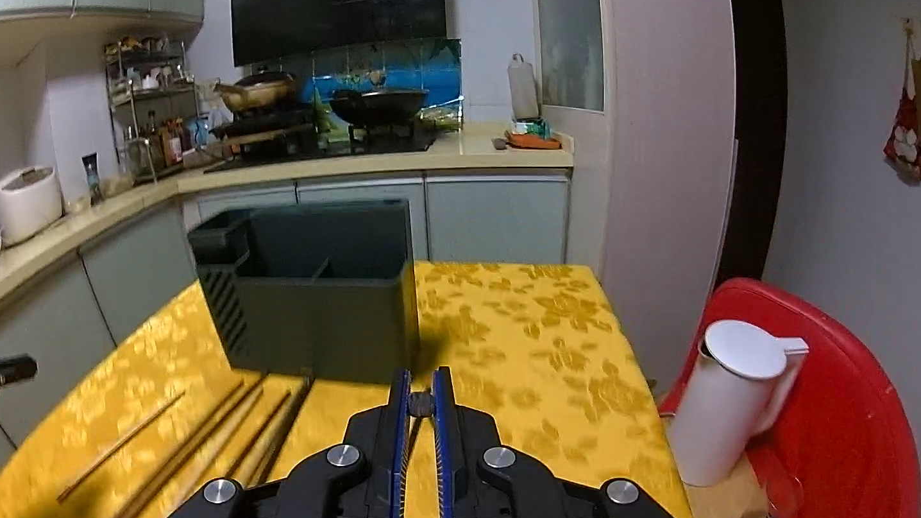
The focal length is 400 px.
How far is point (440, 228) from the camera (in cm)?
105.6
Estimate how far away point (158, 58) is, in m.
1.15
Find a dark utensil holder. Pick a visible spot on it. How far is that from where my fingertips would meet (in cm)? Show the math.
Where the fingertips would meet: pixel (424, 393), depth: about 12.9 cm
Dark utensil holder: pixel (304, 287), depth: about 32.5 cm
Forward = object depth - fingertip depth = 32.5 - 12.9 = 19.6 cm
Right of the fingertips: about -9.9 cm
Down from the fingertips: about -3.4 cm
Straight-line distance = sqrt(forward^2 + right^2 + down^2) = sqrt(19.6^2 + (-9.9)^2 + (-3.4)^2) = 22.2 cm
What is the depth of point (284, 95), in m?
1.16
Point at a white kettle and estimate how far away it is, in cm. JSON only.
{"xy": [743, 377], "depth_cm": 35.0}
